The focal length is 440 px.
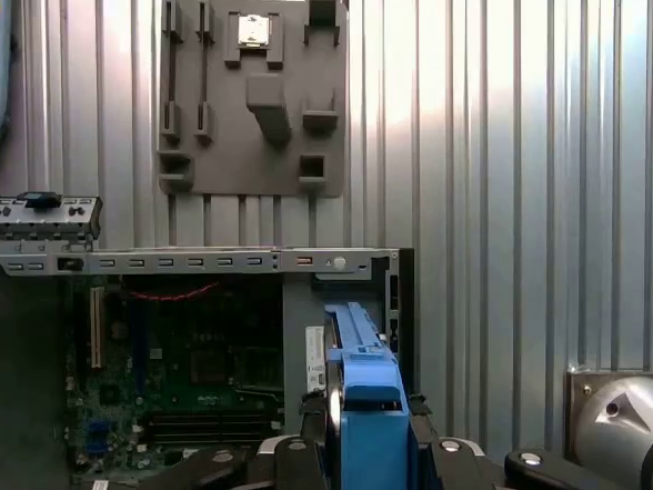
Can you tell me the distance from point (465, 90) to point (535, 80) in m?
0.08

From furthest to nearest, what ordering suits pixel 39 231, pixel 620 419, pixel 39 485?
pixel 620 419 → pixel 39 485 → pixel 39 231

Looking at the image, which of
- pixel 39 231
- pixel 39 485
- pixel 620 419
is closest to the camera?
pixel 39 231

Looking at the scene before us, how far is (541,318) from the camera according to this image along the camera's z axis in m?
0.51

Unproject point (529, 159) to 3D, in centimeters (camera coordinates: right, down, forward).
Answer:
(23.5, -9.9, 50.6)

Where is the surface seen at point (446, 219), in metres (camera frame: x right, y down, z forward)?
(0.139, -0.029, 0.505)

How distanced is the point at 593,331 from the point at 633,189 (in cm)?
17.4

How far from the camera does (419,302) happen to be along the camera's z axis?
505 millimetres

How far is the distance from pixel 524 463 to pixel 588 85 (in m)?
0.54

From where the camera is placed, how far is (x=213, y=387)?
486 millimetres

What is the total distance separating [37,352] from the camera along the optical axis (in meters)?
0.44

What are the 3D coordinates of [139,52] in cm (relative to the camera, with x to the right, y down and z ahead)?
(-21.1, -21.6, 49.7)

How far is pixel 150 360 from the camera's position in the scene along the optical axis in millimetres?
486

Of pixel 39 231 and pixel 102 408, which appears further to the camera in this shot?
pixel 102 408

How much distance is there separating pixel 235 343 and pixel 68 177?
0.27m

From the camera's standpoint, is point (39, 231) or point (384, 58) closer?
point (39, 231)

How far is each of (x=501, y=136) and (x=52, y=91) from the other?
51.2 centimetres

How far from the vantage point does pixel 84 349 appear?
18.93 inches

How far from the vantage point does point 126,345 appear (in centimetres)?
48.4

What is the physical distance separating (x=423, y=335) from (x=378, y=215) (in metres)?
0.15

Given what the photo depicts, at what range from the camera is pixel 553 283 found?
50.8 centimetres

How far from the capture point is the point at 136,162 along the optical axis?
0.50 metres

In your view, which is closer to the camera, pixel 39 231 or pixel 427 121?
pixel 39 231
